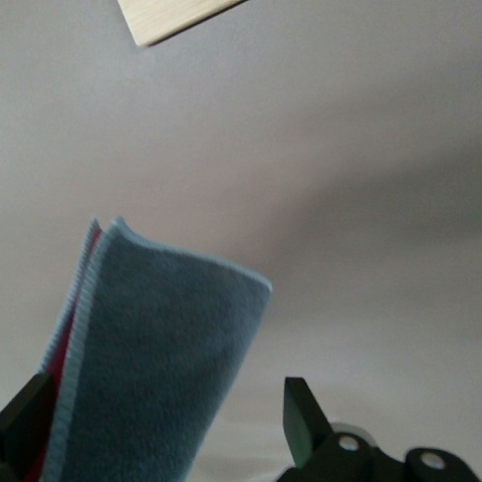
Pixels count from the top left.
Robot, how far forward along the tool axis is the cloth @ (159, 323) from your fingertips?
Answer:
25 millimetres
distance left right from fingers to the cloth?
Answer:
8 millimetres left
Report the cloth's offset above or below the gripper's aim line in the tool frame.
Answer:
18 millimetres up
